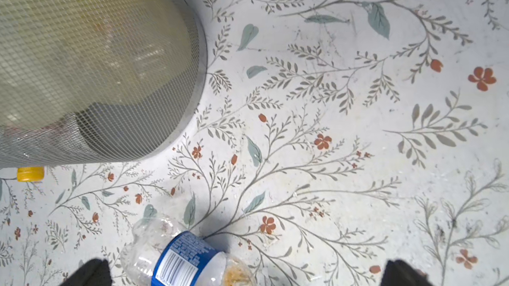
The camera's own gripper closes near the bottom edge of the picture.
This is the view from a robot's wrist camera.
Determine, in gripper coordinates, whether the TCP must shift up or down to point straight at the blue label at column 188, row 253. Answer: Shift down.
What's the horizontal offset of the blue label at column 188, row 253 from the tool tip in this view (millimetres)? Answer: It's 55 mm left.
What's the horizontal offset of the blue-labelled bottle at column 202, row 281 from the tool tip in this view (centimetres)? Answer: 4 cm left or so.
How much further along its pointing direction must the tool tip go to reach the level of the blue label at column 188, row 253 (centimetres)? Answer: Looks like 11 cm.
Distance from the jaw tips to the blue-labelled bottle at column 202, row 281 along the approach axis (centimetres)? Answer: 9 cm forward.
